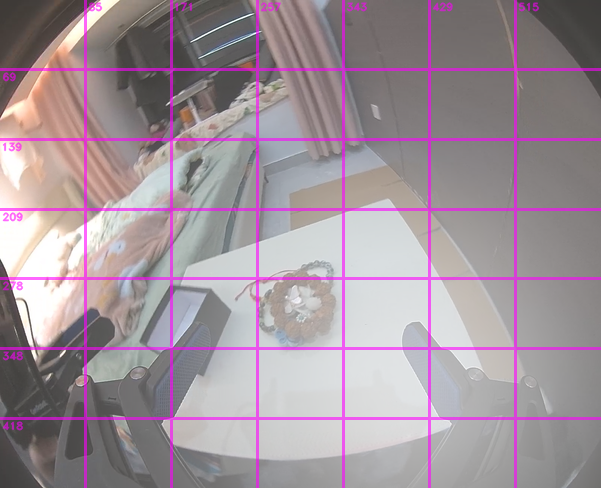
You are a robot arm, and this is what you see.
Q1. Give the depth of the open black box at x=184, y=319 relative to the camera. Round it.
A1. 14 in

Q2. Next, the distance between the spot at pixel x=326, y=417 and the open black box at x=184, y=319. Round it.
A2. 11 in

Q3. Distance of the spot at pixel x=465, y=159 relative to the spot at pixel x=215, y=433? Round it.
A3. 34 in

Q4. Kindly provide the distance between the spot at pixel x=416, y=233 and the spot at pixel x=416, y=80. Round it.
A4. 25 in

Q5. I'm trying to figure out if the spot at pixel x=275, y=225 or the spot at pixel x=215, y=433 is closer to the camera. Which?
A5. the spot at pixel x=215, y=433

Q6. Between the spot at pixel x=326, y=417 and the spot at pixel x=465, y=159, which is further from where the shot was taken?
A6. the spot at pixel x=465, y=159

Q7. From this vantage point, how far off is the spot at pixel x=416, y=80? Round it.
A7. 22 in

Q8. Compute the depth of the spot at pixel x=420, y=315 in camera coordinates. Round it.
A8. 9 in

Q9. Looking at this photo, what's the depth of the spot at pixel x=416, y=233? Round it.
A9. 35 in

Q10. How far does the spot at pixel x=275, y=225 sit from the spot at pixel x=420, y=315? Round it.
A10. 44 in

